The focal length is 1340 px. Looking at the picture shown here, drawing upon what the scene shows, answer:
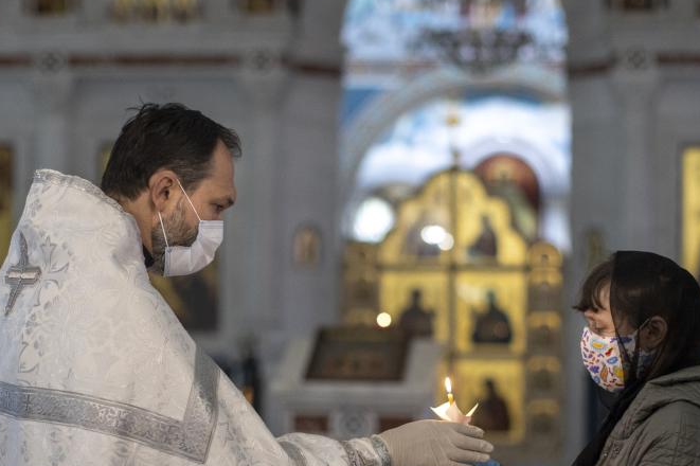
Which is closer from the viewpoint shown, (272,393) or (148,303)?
(148,303)

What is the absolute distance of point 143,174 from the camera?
8.87 feet

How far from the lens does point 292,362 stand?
21.7 feet

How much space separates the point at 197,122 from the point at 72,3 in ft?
31.8

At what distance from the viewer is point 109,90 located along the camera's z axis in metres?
12.2

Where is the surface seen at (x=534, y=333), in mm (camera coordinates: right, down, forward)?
(1748, 949, 12658)

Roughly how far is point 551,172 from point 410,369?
1360 cm

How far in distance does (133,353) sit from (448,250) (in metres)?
11.1

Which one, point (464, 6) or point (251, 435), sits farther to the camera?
point (464, 6)

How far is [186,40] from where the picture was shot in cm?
1182

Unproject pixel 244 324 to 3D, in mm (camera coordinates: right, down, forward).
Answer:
(-930, 805, 11788)

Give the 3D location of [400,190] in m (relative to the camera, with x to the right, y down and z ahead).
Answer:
(0.76, -0.64, 19.95)

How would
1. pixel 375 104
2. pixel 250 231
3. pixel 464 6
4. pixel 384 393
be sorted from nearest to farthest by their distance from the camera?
pixel 384 393
pixel 250 231
pixel 464 6
pixel 375 104

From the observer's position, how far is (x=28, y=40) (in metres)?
11.9

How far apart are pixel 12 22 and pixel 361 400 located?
6.92 metres

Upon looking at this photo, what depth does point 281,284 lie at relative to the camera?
39.4ft

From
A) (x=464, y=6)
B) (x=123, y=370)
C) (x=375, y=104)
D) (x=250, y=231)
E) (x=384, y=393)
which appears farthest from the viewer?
(x=375, y=104)

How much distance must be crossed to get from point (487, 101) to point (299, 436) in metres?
17.7

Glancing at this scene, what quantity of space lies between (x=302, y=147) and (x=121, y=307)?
32.1 ft

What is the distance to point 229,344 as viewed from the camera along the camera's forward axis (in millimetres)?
11896

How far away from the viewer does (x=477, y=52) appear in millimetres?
12453

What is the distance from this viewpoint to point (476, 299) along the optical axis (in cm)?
1320

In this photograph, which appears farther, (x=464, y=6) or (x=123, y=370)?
(x=464, y=6)
